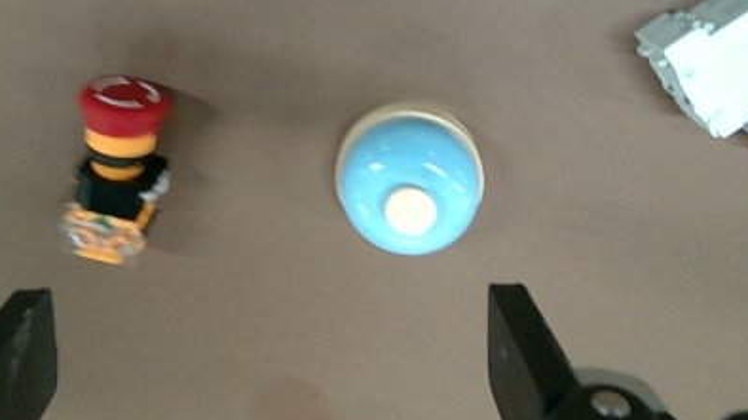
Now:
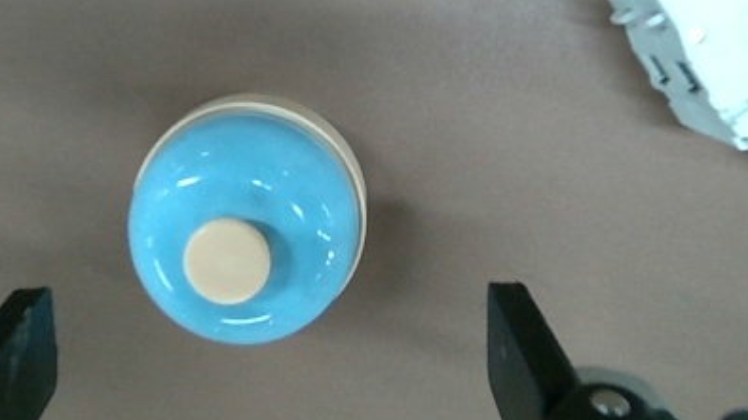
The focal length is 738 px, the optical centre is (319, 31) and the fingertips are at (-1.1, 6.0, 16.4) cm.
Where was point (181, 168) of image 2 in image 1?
[372, 156]
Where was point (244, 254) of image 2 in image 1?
[419, 206]
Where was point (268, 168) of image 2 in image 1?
[428, 155]
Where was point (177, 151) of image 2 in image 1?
[367, 145]
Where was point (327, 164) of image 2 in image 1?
[460, 149]
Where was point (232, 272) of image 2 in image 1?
[412, 217]
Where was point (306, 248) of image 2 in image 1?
[453, 200]
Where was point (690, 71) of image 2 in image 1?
[683, 91]
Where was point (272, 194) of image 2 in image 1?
[432, 171]
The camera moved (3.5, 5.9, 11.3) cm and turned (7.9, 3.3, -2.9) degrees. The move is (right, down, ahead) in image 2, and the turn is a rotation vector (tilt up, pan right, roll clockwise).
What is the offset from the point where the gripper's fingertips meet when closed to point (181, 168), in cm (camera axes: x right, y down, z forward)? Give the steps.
Match in image 1: (372, 156)
Lens distortion: small
Corrected for the turn = (372, 156) rotated by (-7.9, -3.3, 2.9) degrees = (321, 265)
Shift in x = 321 - 181 = 140 px
Pixels from centre = 321 - 319 = 2 px
Depth = (focal length * move right - pixels from centre * move ahead) / shift = (738 * 3.5 - 2 * 11.3) / 140 = (2583 - 22.6) / 140 = 2560.4 / 140 = 18.3 cm
Right of the camera = (x - centre x) * depth / focal length = (181 - 319) * 18.3 / 738 = -3.4 cm
Down from the camera = (y - centre y) * depth / focal length = (168 - 31) * 18.3 / 738 = 3.4 cm
From the fingertips = (right, down, depth) - fingertips = (-3.4, 3.4, 18.3) - (-1.1, 6.0, 16.4) = (-2.3, -2.6, 1.9) cm
Between the fingers? no
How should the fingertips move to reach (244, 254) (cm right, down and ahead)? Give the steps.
Match in image 1: (419, 206)
Lens distortion: small
Corrected for the turn = (419, 206) rotated by (-7.9, -3.3, 2.9) degrees = (367, 320)
Shift in x = 367 - 244 = 123 px
Pixels from centre = 367 - 319 = 48 px
Depth = (focal length * move right - pixels from centre * move ahead) / shift = (738 * 3.5 - 48 * 11.3) / 123 = (2583 - 542.4) / 123 = 2040.6 / 123 = 16.6 cm
Right of the camera = (x - centre x) * depth / focal length = (244 - 319) * 16.6 / 738 = -1.7 cm
Down from the camera = (y - centre y) * depth / focal length = (254 - 31) * 16.6 / 738 = 5.0 cm
From the fingertips = (right, down, depth) - fingertips = (-1.7, 5.0, 16.6) - (-1.1, 6.0, 16.4) = (-0.6, -1.0, 0.2) cm
Between the fingers? yes
